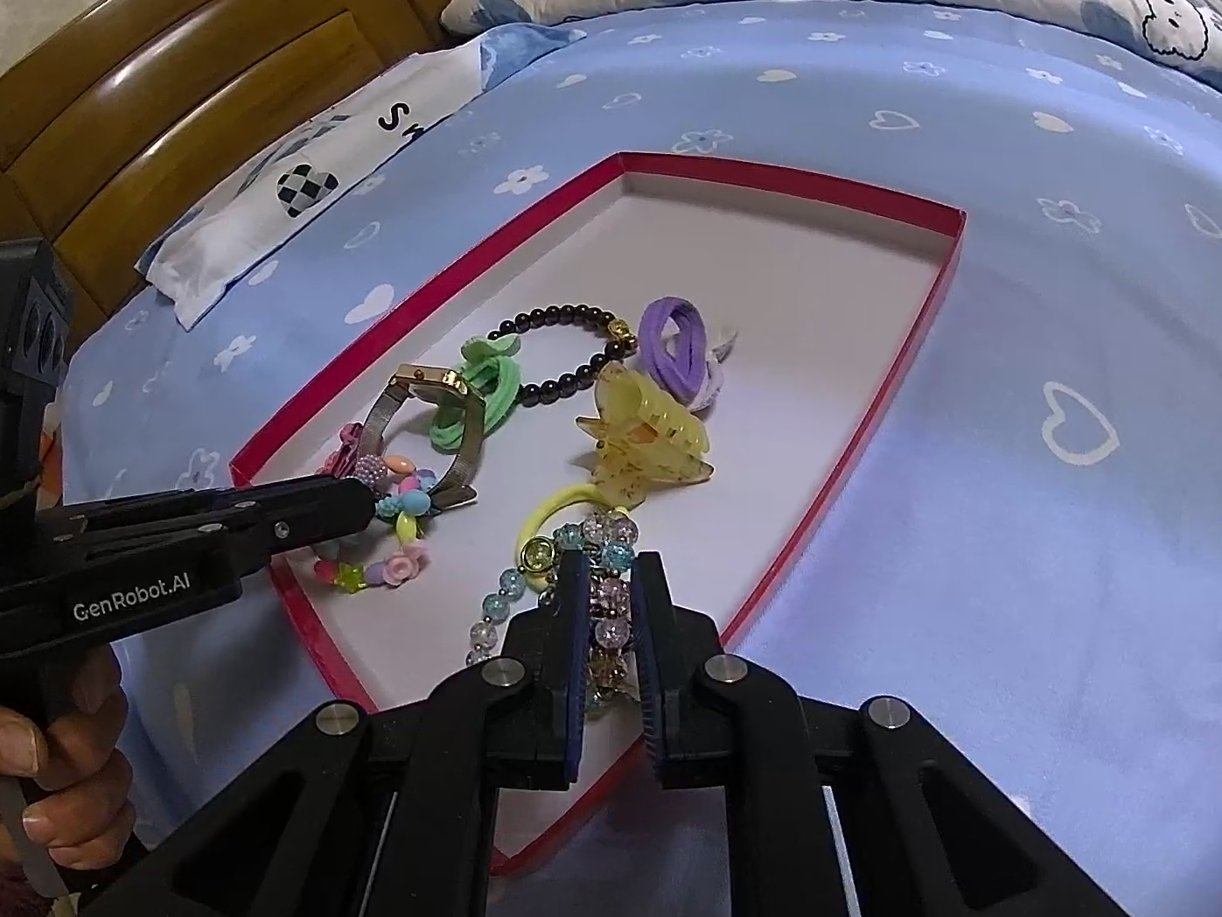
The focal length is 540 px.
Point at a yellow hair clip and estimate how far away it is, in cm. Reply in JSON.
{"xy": [642, 429], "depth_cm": 15.2}
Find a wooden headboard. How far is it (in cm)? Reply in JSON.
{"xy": [307, 33], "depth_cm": 71.0}
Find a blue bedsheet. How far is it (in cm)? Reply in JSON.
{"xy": [1050, 551], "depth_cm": 11.6}
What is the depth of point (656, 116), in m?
0.390
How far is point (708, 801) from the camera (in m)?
0.107
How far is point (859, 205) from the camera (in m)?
0.222
